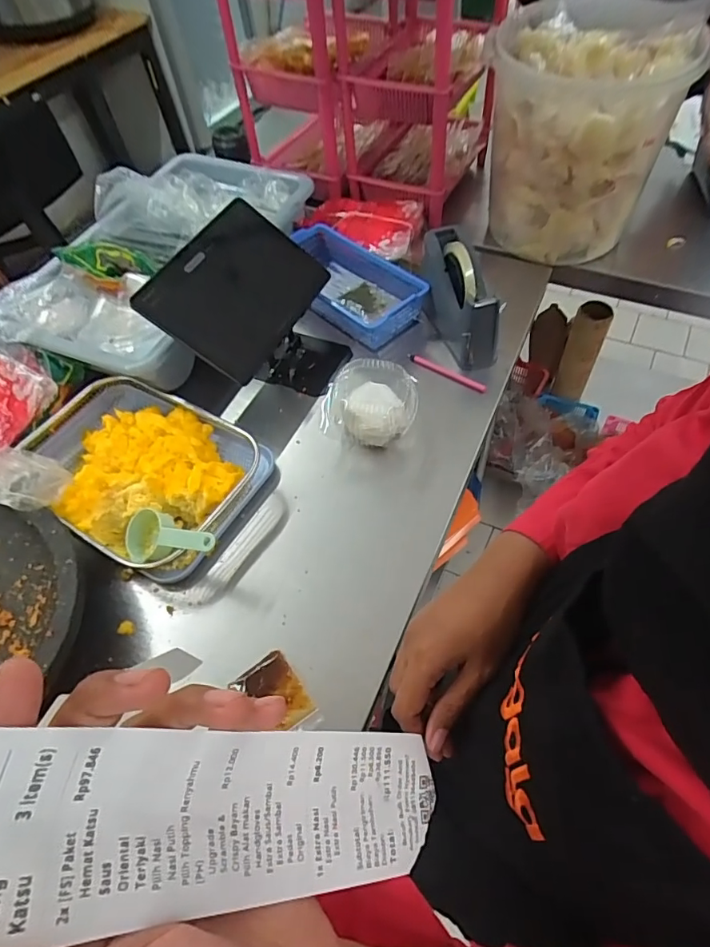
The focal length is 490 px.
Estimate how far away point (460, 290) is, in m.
0.72
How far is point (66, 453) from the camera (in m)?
0.60
